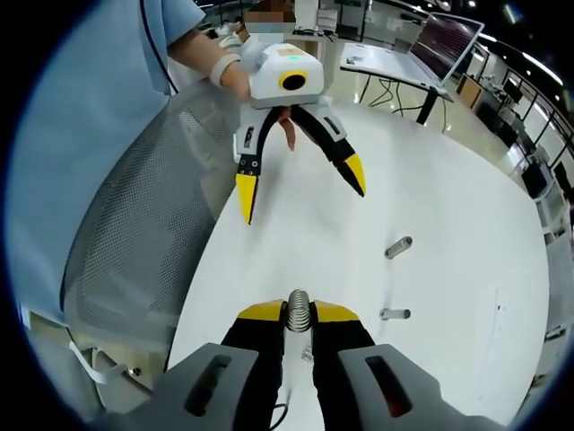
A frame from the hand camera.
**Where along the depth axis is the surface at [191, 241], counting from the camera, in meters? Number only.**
0.274

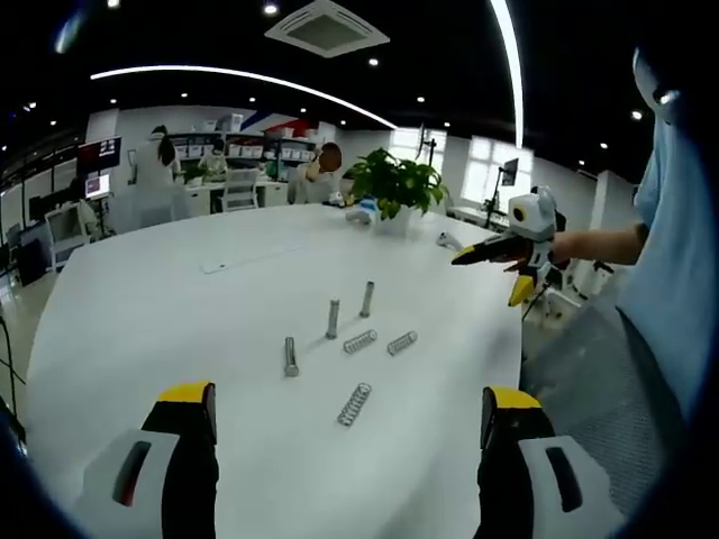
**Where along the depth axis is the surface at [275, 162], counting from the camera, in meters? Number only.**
3.942

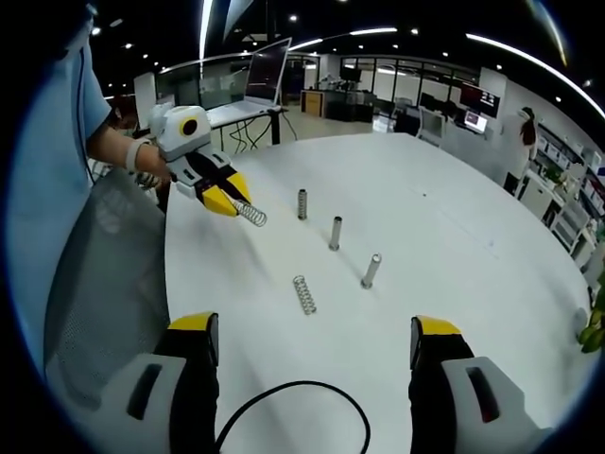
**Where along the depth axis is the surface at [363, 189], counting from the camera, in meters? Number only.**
0.455

